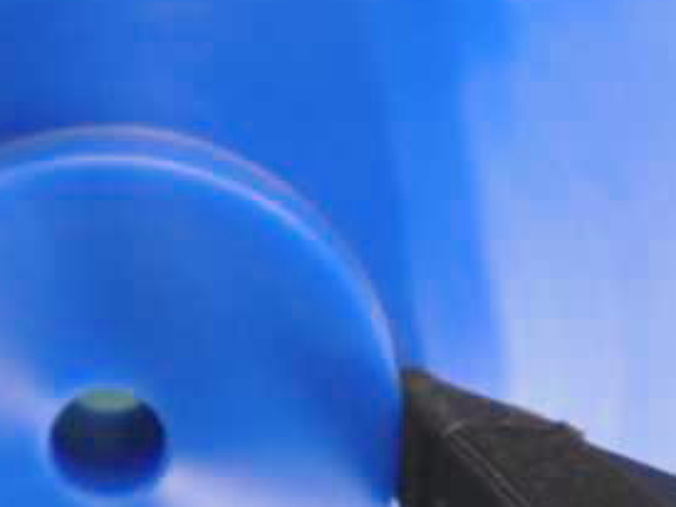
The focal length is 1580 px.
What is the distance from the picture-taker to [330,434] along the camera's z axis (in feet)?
0.525

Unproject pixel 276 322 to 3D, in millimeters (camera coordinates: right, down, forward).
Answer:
(-6, 7, 156)

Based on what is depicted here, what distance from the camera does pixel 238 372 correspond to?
0.517 ft

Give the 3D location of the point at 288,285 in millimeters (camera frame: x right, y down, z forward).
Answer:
(-5, 3, 155)

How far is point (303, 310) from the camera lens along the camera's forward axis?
0.156 metres

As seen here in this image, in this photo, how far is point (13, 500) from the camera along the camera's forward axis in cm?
15.9

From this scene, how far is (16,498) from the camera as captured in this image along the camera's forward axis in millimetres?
159

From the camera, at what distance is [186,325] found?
15.6 centimetres

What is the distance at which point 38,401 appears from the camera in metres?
0.156

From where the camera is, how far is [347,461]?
6.34 inches

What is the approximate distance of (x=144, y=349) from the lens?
15.6cm
